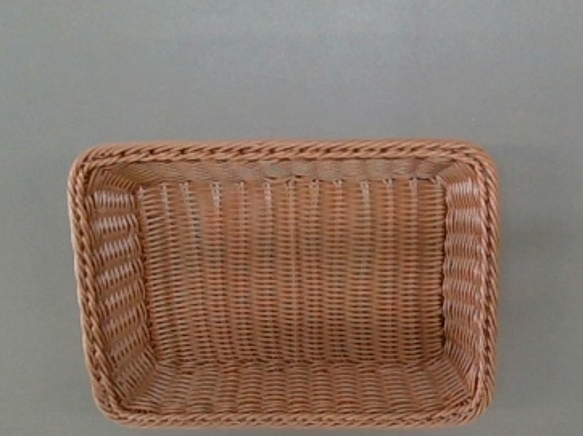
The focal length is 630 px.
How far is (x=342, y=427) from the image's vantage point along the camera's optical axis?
514mm

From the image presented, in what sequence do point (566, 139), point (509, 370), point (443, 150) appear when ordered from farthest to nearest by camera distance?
point (509, 370) > point (566, 139) > point (443, 150)

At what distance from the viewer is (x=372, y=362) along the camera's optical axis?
0.567 metres

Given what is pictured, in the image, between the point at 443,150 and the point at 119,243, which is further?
the point at 119,243

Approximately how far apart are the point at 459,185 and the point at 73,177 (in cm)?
30.8

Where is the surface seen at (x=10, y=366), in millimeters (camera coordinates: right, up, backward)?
(-263, -140, -607)

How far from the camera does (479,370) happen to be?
50.3cm

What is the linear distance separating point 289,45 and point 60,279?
11.60 inches

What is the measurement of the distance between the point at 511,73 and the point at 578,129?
7.7 centimetres

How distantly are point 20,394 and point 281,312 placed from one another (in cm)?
26.5

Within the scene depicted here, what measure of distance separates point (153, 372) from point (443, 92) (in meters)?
0.359

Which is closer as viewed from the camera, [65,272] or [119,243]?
[119,243]

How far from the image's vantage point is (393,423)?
0.510 meters

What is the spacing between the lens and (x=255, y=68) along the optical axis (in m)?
0.535

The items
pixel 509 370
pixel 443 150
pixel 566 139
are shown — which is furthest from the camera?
pixel 509 370

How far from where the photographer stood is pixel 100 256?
1.732ft

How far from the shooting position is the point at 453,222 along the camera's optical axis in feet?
1.726

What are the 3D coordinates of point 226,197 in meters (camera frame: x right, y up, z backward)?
(-0.055, 0.018, -0.551)

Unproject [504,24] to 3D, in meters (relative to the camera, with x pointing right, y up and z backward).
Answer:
(0.178, 0.161, -0.507)

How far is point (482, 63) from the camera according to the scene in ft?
1.689

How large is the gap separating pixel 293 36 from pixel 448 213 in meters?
0.200

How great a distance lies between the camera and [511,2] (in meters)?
0.504
